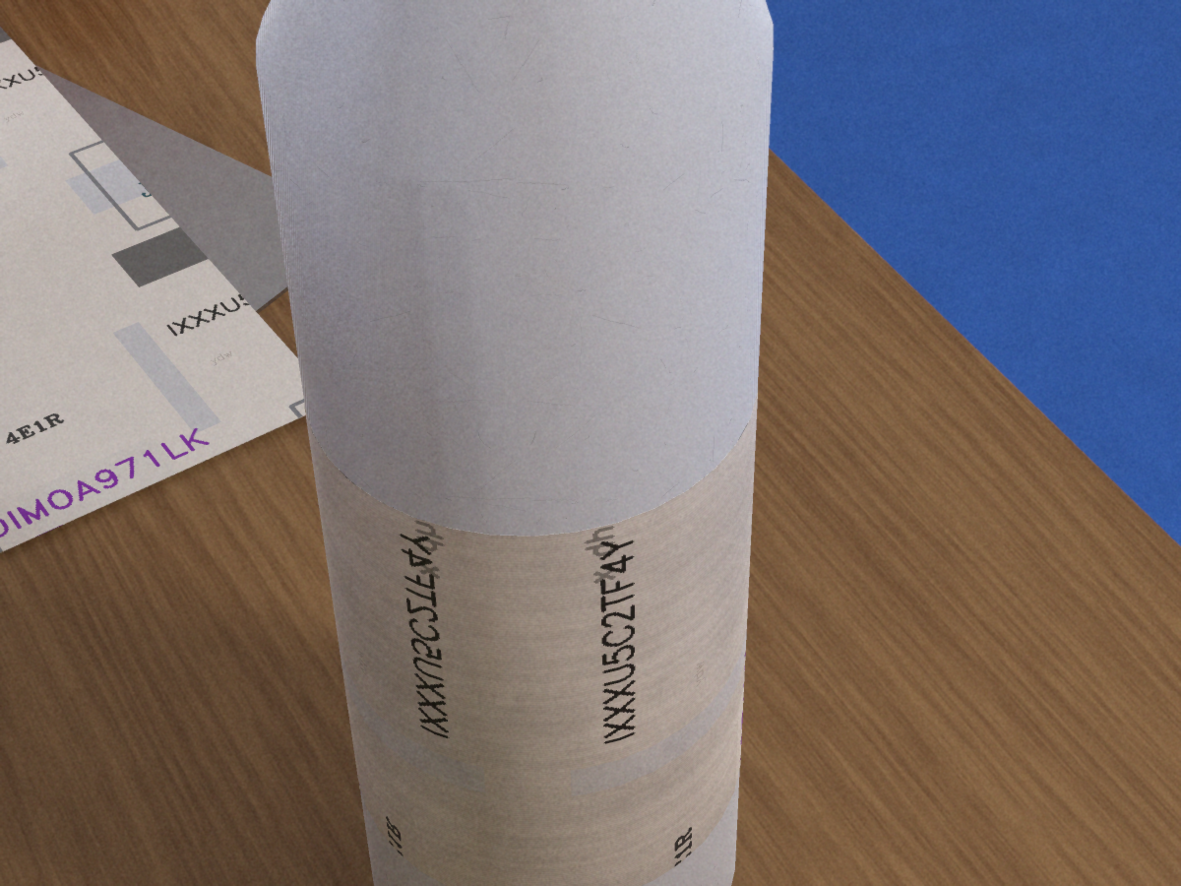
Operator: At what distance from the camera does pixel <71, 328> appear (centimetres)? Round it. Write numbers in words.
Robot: Sixty-eight centimetres.
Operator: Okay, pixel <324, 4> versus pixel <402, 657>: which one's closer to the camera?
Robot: Pixel <324, 4>.
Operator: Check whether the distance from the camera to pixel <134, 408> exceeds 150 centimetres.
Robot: Nope.
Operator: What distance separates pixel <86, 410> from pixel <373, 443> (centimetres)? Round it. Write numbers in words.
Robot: Twenty-eight centimetres.
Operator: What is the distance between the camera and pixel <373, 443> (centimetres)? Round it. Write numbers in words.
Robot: Forty centimetres.
